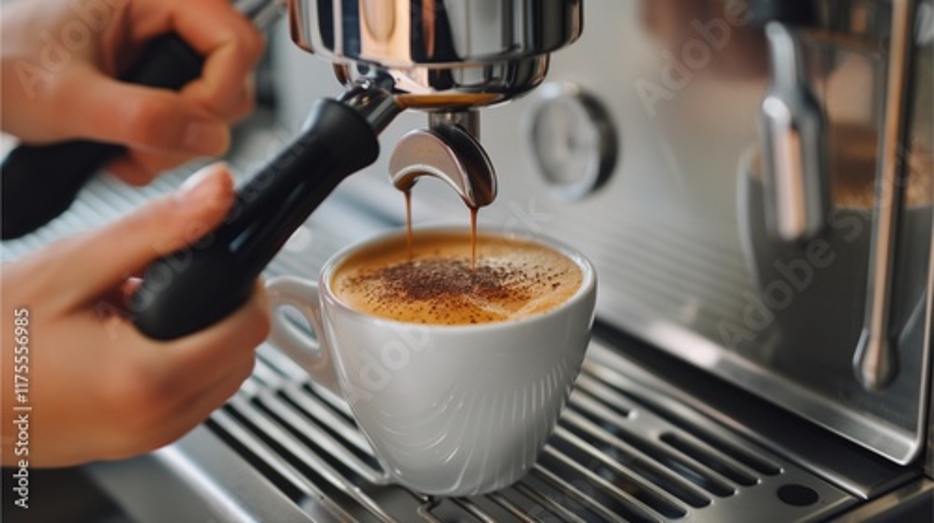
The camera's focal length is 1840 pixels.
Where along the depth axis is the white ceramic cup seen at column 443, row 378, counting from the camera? 56.1 centimeters.
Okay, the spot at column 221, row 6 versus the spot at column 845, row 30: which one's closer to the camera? The spot at column 845, row 30.
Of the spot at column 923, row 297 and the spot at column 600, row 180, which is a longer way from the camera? The spot at column 600, row 180.
